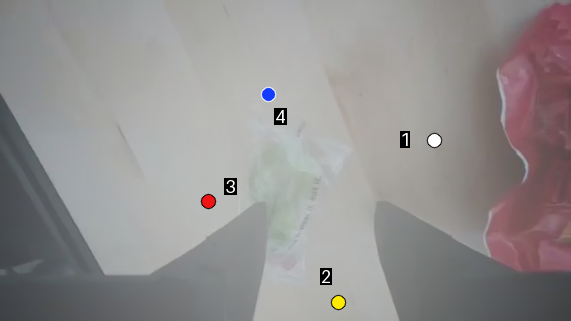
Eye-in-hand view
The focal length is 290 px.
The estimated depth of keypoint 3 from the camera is 12.3 cm.
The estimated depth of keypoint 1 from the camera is 9.5 cm.
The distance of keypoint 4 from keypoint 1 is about 5.8 cm.
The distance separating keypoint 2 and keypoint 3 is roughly 7.0 cm.
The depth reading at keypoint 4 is 10.4 cm.
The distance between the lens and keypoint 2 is 12.2 cm.
